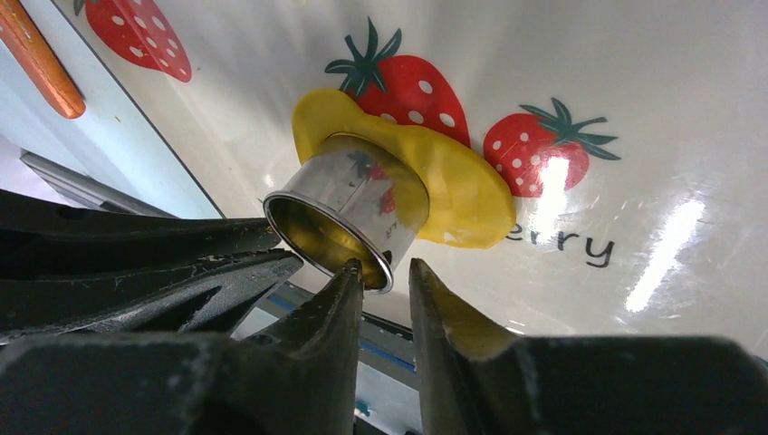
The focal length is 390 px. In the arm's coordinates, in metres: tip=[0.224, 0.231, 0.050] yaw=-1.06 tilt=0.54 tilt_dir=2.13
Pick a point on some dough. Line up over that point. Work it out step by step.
Dough: at (454, 186)
Going straight down, the gripper lands at: (405, 236)
Gap right in the picture ≈ 0.012 m
Gap up in the picture ≈ 0.021 m
Picture right, in the arm's axes = (cos(yaw), sin(yaw)) = (cos(-1.06), sin(-1.06)) = (0.489, -0.872)
Picture up, in the arm's axes = (-sin(yaw), cos(yaw)) = (0.872, 0.489)
Move = gap right × picture right + gap up × picture up = 0.012 × (0.489, -0.872) + 0.021 × (0.872, 0.489) = (0.024, 0.000) m
Goal = tip + move = (0.224, 0.231) + (0.024, 0.000) = (0.248, 0.231) m
Length of the move = √(0.024² + 0.000²) = 0.024 m
Lined up before moving (within 0.02 m)? 0.024 ≥ 0.02, so no
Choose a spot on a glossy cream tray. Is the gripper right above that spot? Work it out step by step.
Glossy cream tray: at (689, 109)
Going straight down, the gripper lands at: (405, 236)
Gap right in the picture ≈ 0.063 m
Gap up in the picture ≈ 0.071 m
Picture right, in the arm's axes = (cos(yaw), sin(yaw)) = (cos(-1.06), sin(-1.06)) = (0.489, -0.872)
Picture up, in the arm's axes = (-sin(yaw), cos(yaw)) = (0.872, 0.489)
Move = gap right × picture right + gap up × picture up = 0.063 × (0.489, -0.872) + 0.071 × (0.872, 0.489) = (0.093, -0.020) m
Goal = tip + move = (0.224, 0.231) + (0.093, -0.020) = (0.317, 0.211) m
Length of the move = √(0.093² + (-0.020)²) = 0.095 m
Lined up (within 0.02 m)? 0.095 ≥ 0.02, so no
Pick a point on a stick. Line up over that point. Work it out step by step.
Stick: at (36, 54)
Going straight down, the gripper lands at: (405, 236)
Gap right in the picture ≈ -0.269 m
Gap up in the picture ≈ -0.002 m
Picture right, in the arm's axes = (cos(yaw), sin(yaw)) = (cos(-1.06), sin(-1.06)) = (0.489, -0.872)
Picture up, in the arm's axes = (-sin(yaw), cos(yaw)) = (0.872, 0.489)
Move = gap right × picture right + gap up × picture up = -0.269 × (0.489, -0.872) + (-0.002) × (0.872, 0.489) = (-0.133, 0.234) m
Goal = tip + move = (0.224, 0.231) + (-0.133, 0.234) = (0.091, 0.465) m
Length of the move = √((-0.133)² + 0.234²) = 0.269 m
Lined up before moving (within 0.02 m)? 0.269 ≥ 0.02, so no
